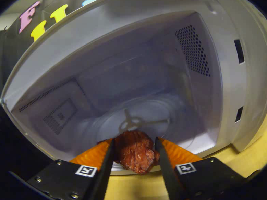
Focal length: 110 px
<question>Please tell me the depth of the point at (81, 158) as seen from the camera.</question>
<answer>Approx. 3.3 inches</answer>
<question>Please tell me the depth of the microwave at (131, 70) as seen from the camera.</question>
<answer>Approx. 10.9 inches</answer>
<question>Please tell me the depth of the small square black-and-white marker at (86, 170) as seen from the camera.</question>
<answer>Approx. 2.4 inches</answer>
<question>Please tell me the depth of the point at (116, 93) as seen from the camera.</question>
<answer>Approx. 12.4 inches</answer>
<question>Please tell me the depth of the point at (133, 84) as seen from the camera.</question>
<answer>Approx. 11.7 inches</answer>
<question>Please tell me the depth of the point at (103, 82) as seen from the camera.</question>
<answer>Approx. 11.9 inches</answer>
